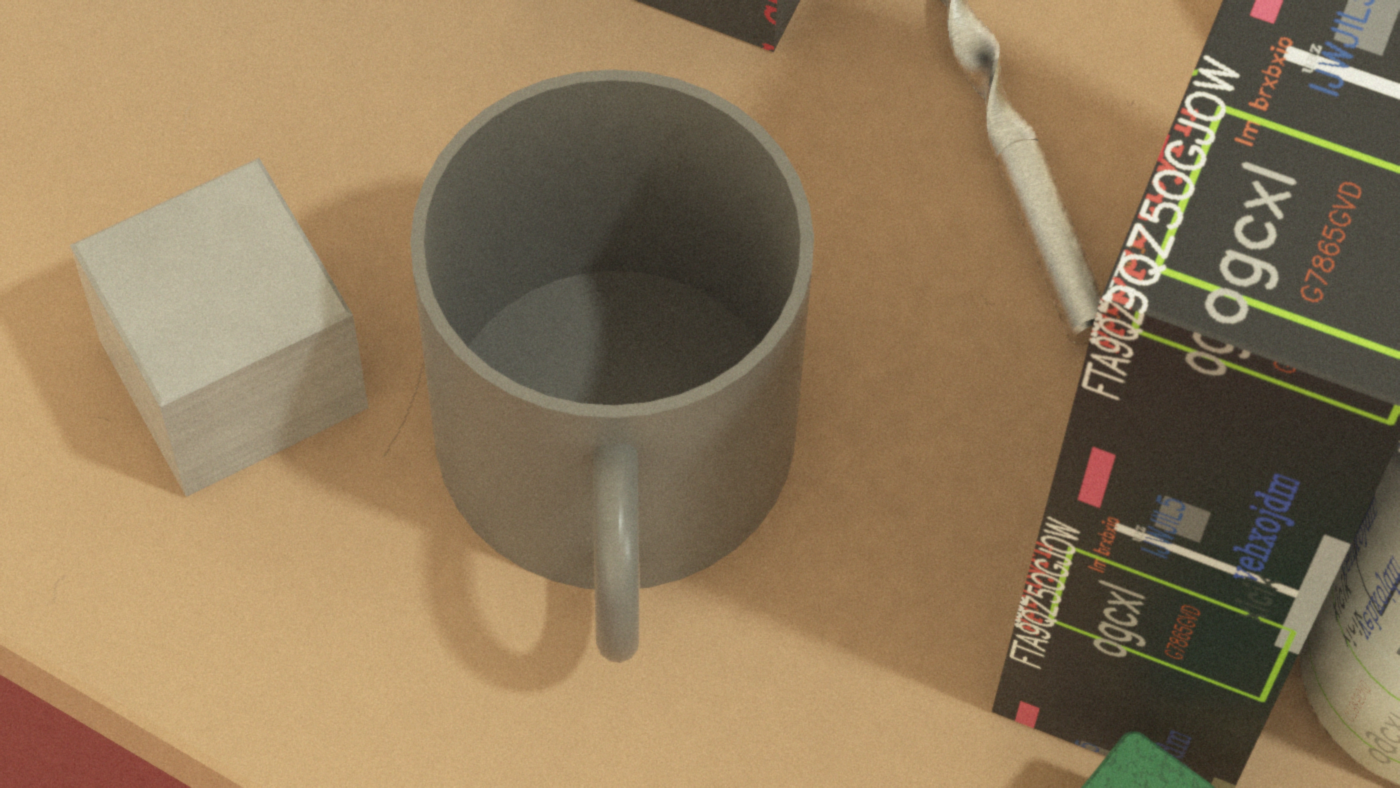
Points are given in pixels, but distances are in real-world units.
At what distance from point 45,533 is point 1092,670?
0.845ft

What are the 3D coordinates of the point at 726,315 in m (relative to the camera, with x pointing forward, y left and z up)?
(0.798, -0.007, 0.020)

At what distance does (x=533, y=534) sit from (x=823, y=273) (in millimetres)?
114

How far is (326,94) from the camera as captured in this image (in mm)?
831

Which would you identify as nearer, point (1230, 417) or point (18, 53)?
point (1230, 417)

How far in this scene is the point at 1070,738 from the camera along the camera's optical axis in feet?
2.450

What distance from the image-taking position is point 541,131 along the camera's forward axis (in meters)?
0.738

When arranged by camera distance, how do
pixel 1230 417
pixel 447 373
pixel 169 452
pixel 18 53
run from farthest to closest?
pixel 18 53, pixel 169 452, pixel 447 373, pixel 1230 417

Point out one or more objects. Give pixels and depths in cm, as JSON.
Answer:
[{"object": "mug", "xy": [613, 303], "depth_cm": 79.9}]

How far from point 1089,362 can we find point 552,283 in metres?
0.235

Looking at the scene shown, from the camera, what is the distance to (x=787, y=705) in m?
0.753

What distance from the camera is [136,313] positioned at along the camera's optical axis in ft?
2.435

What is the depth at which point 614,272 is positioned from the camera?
2.634 ft

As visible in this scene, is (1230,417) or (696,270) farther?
(696,270)

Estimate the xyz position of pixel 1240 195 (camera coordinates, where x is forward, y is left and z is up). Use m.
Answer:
(0.584, -0.100, 0.037)

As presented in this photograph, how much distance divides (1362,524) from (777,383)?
0.438ft

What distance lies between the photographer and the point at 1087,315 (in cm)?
79.0

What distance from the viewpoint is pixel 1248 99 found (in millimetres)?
594
